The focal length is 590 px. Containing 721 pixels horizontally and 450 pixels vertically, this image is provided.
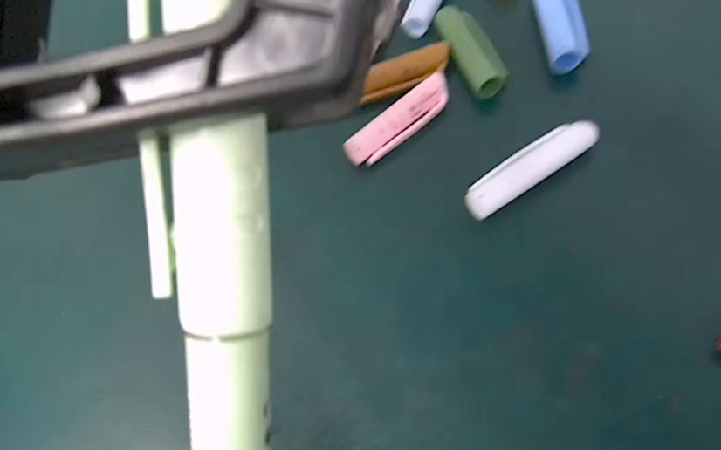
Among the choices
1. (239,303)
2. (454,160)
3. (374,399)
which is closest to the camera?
(239,303)

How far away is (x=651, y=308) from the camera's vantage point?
25.1 cm

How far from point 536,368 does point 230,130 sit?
0.663 feet

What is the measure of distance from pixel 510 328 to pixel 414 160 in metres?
0.09

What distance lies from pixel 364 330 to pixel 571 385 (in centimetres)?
8.3

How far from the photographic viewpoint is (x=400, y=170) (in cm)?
30.7

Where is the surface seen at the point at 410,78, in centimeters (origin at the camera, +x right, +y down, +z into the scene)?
(2.2, -7.0, 32.9)

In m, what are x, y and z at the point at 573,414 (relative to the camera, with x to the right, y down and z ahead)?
(0.076, 0.068, 0.236)

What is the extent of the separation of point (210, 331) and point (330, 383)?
0.20 meters

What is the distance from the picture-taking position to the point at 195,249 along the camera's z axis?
0.231ft

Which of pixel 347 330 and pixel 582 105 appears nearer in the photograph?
pixel 347 330

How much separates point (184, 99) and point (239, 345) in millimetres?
30

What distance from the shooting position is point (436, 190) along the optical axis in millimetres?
298

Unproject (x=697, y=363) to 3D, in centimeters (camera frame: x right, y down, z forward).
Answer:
(11.7, 4.9, 23.8)

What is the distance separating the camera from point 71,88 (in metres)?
0.07

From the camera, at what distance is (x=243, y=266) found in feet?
0.23

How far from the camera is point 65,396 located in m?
0.28

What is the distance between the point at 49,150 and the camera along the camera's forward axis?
7.5 centimetres

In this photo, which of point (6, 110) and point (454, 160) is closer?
point (6, 110)

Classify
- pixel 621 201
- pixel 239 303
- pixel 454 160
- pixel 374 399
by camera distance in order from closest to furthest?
pixel 239 303 → pixel 374 399 → pixel 621 201 → pixel 454 160

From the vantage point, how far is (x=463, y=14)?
1.106ft

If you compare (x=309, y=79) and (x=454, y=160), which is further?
(x=454, y=160)
